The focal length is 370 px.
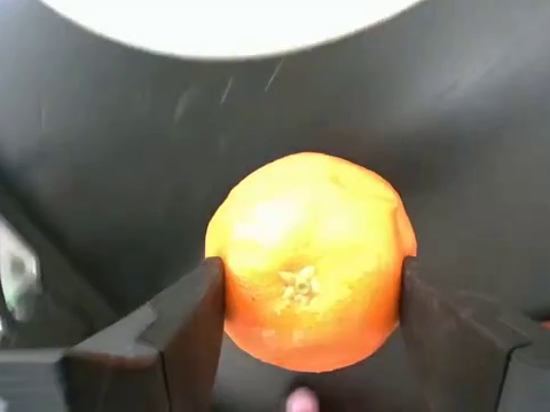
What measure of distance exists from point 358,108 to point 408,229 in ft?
0.28

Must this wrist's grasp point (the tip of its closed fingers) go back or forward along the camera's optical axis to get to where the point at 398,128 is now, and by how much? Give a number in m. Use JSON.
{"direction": "forward", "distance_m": 0.064}

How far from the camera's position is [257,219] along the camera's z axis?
9.5 cm

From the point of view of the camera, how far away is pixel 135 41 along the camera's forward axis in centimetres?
18.7

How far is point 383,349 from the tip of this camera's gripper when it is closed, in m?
0.12

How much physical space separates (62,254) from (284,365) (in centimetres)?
18.6

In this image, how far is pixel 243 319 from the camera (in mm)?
97

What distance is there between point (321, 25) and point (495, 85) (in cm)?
8.1

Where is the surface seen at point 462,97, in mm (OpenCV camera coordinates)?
(84, -48, 165)

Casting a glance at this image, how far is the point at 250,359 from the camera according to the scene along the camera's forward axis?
22.3cm

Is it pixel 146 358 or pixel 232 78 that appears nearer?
pixel 146 358

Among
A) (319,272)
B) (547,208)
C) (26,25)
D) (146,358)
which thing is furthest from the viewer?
(26,25)

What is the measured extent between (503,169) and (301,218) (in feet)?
0.42

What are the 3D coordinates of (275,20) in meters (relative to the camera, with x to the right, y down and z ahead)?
(0.000, -0.085, 0.169)

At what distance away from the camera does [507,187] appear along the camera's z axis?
171 millimetres

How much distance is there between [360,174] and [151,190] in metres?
0.14

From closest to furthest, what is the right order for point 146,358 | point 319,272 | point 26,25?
point 146,358
point 319,272
point 26,25

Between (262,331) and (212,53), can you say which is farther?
(212,53)

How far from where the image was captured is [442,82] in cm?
16.5

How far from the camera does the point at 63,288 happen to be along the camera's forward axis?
220 millimetres

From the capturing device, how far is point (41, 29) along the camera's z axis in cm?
19.6

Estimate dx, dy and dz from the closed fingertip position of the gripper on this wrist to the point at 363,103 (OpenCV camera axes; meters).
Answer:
(0.031, -0.068, 0.064)

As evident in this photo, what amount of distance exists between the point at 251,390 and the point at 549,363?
20.8 cm

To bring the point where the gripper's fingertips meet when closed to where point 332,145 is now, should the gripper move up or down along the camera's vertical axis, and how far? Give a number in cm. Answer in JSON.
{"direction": "up", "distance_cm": 4.9}

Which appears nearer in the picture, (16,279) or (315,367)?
(315,367)

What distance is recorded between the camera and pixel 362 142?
178mm

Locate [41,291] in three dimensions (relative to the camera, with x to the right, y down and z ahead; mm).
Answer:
(-137, 50, 217)
